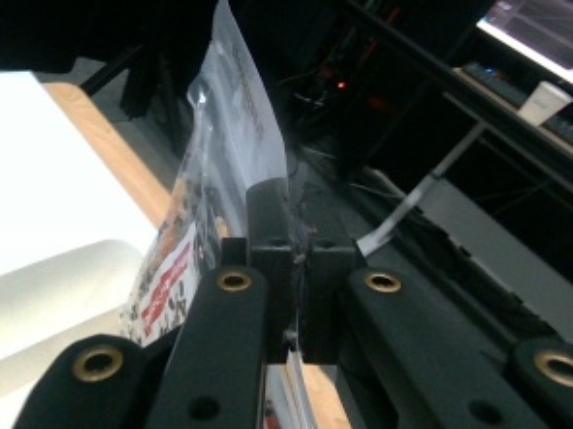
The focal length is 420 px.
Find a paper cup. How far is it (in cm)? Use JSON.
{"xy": [548, 99], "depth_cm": 99.3}
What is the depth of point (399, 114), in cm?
152.2
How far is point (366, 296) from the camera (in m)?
0.068
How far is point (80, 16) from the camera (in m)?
1.327
